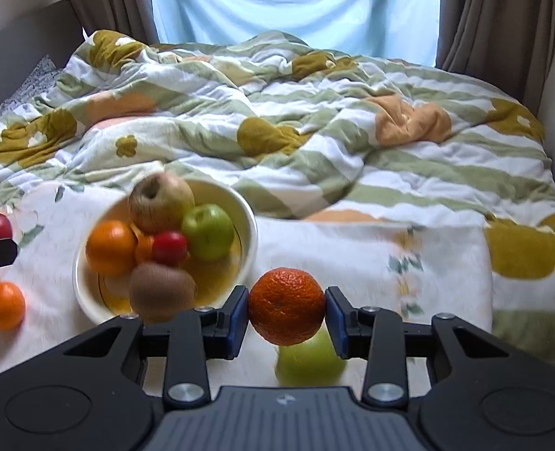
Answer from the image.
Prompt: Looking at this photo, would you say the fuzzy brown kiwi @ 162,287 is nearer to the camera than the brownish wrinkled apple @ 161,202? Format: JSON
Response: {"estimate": true}

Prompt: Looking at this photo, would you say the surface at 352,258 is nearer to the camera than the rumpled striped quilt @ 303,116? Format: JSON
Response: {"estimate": true}

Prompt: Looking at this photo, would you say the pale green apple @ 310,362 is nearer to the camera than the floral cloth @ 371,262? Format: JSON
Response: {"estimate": true}

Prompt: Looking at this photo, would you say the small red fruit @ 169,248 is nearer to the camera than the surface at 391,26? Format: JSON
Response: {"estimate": true}

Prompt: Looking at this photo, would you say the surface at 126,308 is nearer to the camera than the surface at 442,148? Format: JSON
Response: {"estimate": true}

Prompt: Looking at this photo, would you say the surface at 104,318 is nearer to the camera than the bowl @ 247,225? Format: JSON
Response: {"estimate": true}

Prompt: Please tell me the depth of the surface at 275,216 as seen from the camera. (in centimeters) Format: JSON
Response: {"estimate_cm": 59.0}

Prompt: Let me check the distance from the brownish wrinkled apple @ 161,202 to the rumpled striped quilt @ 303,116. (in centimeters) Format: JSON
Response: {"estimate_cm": 61.9}

